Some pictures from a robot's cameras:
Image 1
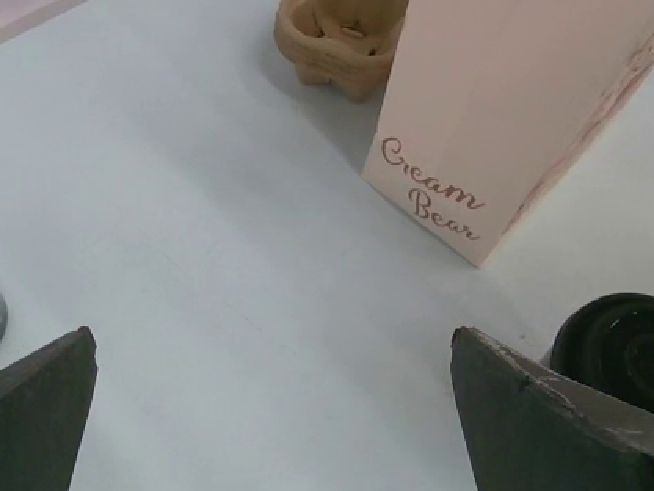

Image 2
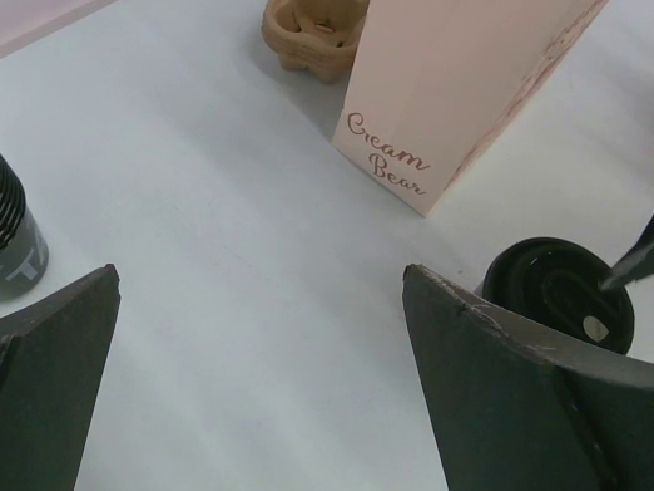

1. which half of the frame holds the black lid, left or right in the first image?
Right
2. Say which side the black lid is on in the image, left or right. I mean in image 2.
Right
